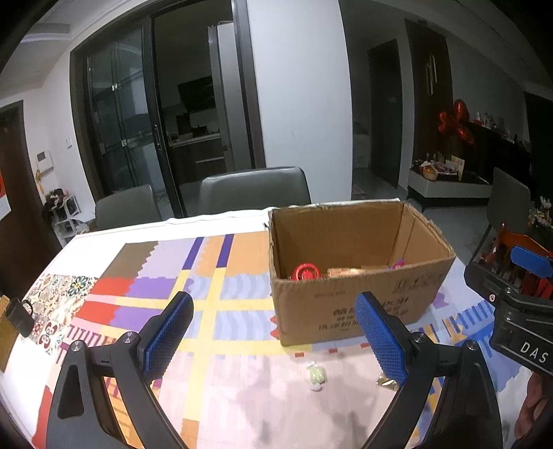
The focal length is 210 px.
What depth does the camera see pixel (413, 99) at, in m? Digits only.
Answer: 1.636
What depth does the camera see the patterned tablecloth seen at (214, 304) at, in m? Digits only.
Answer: 0.367
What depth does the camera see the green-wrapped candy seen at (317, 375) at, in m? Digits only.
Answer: 0.231
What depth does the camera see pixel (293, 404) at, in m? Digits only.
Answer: 0.206
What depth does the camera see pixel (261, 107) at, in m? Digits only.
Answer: 1.132
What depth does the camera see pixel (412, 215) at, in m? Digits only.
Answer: 0.287
